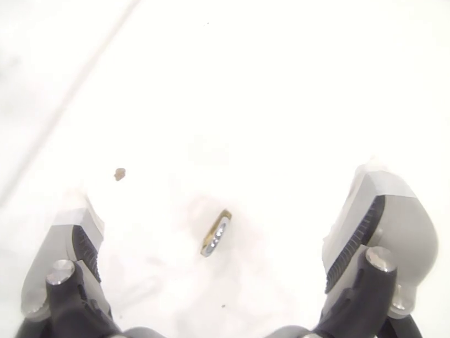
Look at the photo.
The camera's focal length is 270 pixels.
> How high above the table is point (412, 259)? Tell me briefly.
Its height is 7.7 in.
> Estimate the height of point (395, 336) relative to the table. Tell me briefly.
Its height is 7.9 in.
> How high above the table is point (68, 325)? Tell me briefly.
It's 8.0 in up.
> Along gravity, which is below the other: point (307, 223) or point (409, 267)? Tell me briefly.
Point (307, 223) is lower.
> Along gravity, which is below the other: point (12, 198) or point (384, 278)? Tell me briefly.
Point (12, 198) is lower.
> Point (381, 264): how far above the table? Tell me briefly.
It's 7.9 in up.
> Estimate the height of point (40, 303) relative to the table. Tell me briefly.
It's 7.7 in up.
